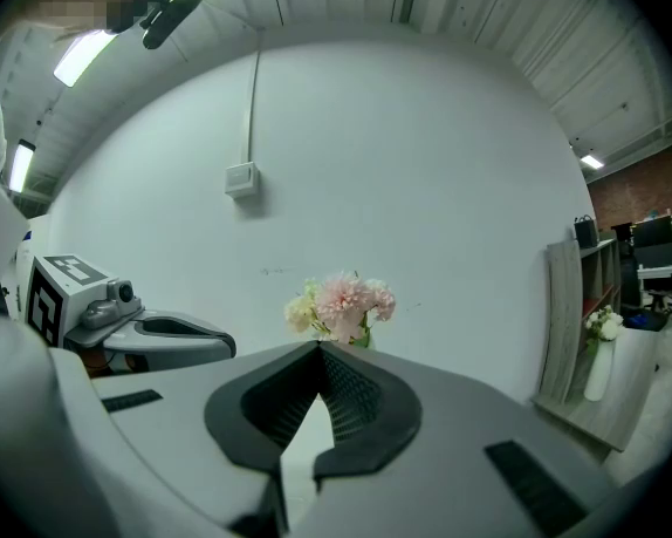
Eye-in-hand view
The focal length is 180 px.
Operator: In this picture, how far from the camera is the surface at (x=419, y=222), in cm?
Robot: Around 44.8 cm
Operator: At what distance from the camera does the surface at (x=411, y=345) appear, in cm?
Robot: Around 43.1 cm
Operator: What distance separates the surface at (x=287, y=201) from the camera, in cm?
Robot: Around 44.9 cm
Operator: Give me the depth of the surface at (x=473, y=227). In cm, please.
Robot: Around 44.7 cm
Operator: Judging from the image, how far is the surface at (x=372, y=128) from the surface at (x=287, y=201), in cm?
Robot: Around 36.1 cm
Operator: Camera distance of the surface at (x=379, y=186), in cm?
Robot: Around 45.2 cm
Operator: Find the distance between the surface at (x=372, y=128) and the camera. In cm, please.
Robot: Around 46.0 cm
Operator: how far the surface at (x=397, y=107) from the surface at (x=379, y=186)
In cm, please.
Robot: Around 35.0 cm
